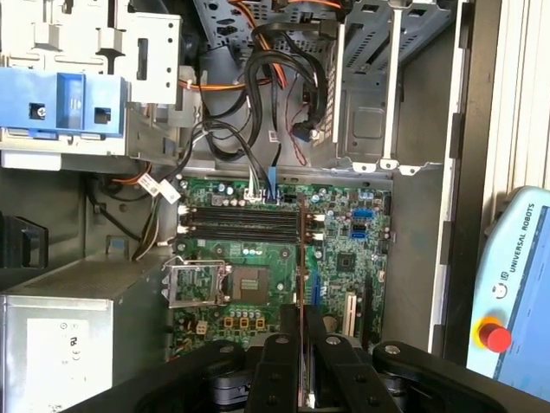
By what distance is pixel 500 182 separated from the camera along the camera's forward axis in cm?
40.8

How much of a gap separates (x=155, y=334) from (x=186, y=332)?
0.157 ft

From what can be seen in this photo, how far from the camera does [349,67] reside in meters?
0.373

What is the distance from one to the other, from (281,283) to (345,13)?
0.275m

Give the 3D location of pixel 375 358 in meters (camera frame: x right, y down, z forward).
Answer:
(0.032, 0.048, 0.106)

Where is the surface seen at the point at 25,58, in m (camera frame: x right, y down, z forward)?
(-0.169, -0.101, 0.231)

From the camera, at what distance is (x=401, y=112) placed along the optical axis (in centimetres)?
38.5

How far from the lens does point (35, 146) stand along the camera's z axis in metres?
0.235

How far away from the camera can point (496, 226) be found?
38.5 cm

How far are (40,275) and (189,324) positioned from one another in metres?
0.153

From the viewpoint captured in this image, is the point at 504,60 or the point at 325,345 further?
the point at 504,60

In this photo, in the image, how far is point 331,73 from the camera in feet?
0.945

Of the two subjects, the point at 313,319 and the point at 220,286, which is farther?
the point at 220,286

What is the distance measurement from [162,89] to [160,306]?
235 mm

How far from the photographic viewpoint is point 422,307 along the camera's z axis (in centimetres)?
28.7

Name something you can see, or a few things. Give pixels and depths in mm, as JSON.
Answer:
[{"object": "blue plastic drive latch", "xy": [63, 102], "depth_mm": 230}, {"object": "pale blue teach pendant", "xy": [518, 267], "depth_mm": 382}]

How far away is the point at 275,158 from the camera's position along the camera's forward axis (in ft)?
1.270
